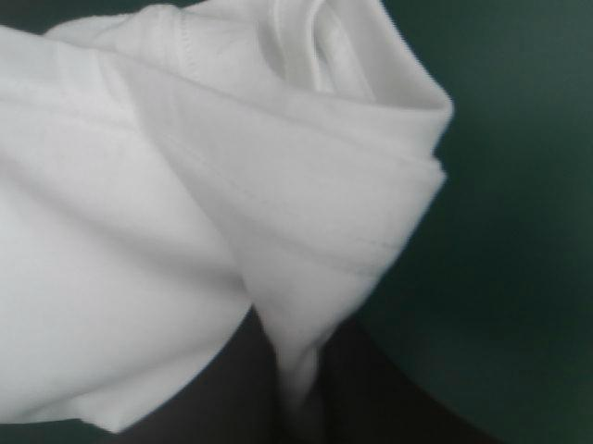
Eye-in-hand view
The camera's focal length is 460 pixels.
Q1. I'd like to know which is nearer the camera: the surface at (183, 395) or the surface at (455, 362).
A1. surface at (183, 395)

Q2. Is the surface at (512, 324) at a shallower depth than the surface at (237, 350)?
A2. No.

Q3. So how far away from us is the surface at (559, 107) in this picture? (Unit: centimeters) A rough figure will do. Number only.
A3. 13

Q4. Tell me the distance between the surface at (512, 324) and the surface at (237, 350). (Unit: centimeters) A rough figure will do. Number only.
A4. 9

